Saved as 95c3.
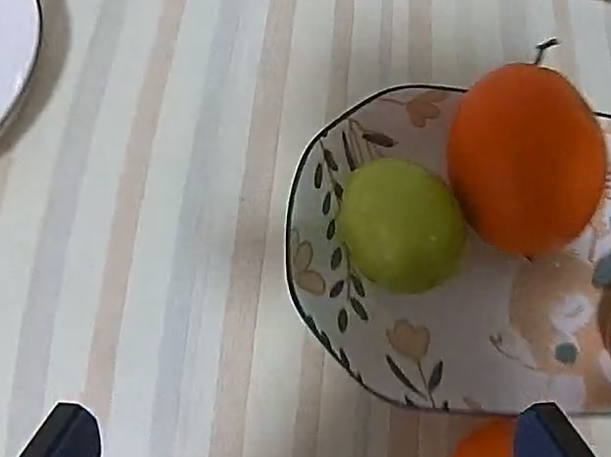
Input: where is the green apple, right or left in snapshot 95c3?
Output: right
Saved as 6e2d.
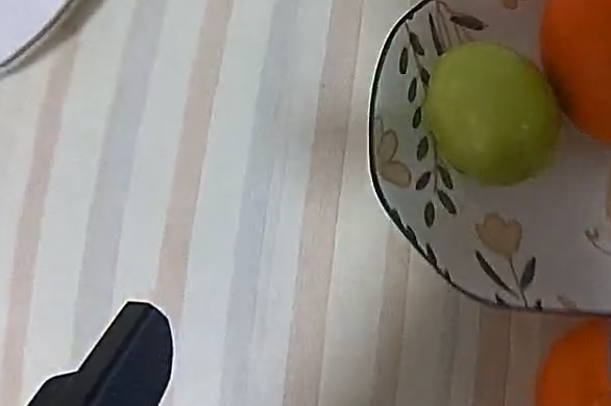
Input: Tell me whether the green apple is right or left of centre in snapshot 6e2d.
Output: right
